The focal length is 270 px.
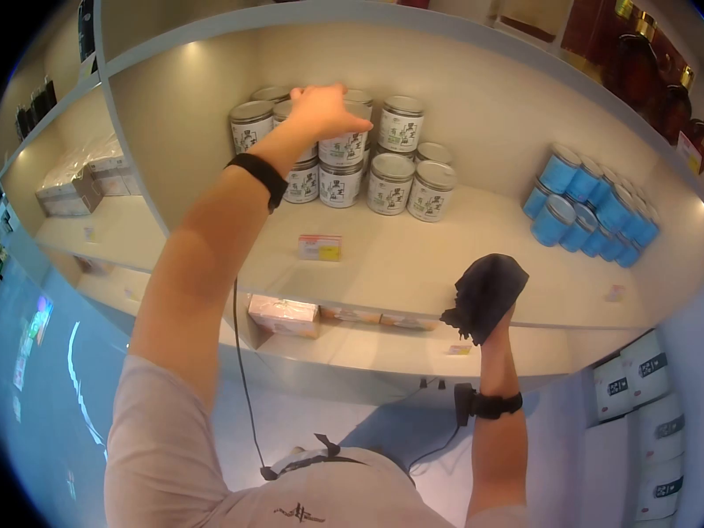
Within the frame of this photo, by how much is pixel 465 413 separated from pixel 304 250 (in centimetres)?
37.5

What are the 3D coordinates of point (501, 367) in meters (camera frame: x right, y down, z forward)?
(0.216, 0.152, 0.332)

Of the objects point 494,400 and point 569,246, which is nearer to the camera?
point 494,400

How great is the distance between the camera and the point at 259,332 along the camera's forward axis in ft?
2.368

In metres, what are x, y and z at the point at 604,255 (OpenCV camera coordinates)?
(0.672, -0.031, 0.489)

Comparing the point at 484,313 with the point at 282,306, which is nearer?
the point at 484,313

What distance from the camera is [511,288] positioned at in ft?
1.061

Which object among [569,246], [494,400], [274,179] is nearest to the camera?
[274,179]

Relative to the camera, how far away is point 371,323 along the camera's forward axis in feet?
2.516

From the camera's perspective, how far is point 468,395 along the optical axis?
359mm

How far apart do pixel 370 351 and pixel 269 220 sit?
46.8cm

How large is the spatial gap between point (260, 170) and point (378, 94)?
34.8 cm

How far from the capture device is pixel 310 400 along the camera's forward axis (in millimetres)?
1229

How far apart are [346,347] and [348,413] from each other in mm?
782

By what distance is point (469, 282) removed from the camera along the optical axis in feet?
1.217

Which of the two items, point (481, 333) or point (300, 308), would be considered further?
point (300, 308)

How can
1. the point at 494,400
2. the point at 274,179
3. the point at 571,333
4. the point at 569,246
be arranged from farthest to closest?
the point at 571,333, the point at 569,246, the point at 494,400, the point at 274,179

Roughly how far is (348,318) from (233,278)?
0.538 metres

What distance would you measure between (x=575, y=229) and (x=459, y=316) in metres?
0.405

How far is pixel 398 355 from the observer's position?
745mm

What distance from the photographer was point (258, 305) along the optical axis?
2.109ft

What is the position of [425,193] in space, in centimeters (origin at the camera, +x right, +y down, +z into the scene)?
(13.4, -13.1, 47.8)

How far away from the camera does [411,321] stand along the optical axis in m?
0.733
